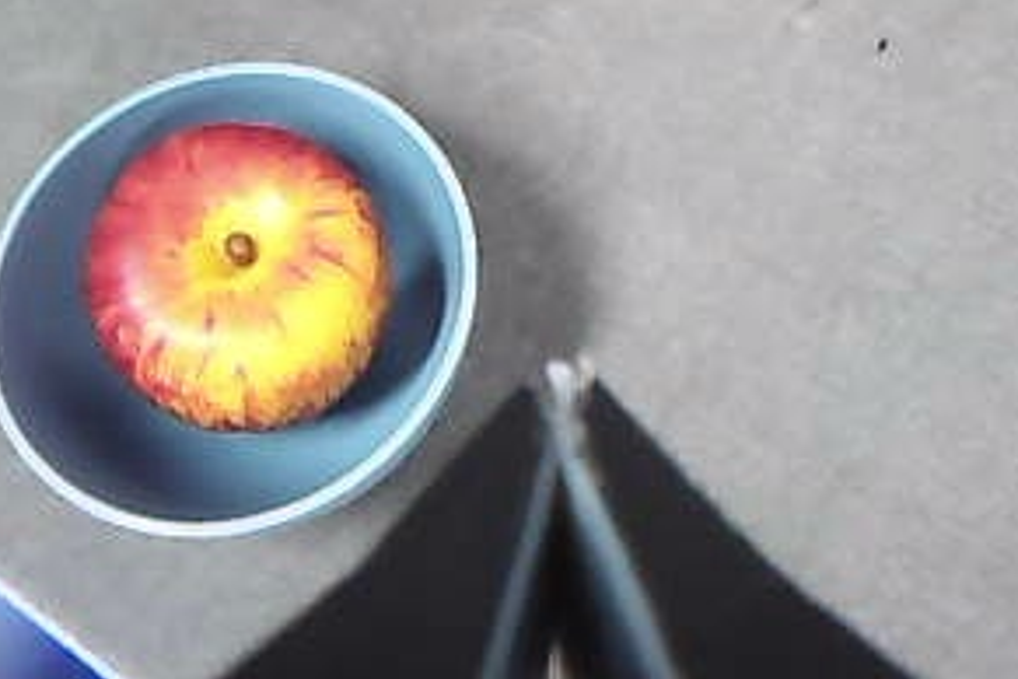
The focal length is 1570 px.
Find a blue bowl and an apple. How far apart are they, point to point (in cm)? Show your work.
Blue bowl: pixel (131, 463), depth ≈ 39.1 cm
Apple: pixel (239, 264), depth ≈ 37.8 cm
Gap across the image ≈ 5.8 cm
Depth gap = 39.1 - 37.8 = 1.3 cm
Distance = √(gap across the image² + depth gap²) = √(5.8² + 1.3²) = 5.9 cm
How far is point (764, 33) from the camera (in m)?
0.462
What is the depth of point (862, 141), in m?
0.445
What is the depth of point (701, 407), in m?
0.416
